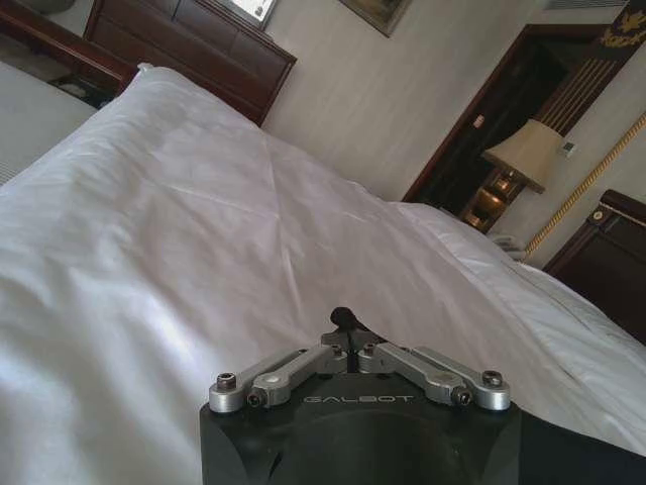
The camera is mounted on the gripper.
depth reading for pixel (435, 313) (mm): 723
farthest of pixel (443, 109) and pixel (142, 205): pixel (443, 109)
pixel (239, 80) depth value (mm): 2564
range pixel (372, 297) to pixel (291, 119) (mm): 2843
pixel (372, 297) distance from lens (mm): 626
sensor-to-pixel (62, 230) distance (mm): 355
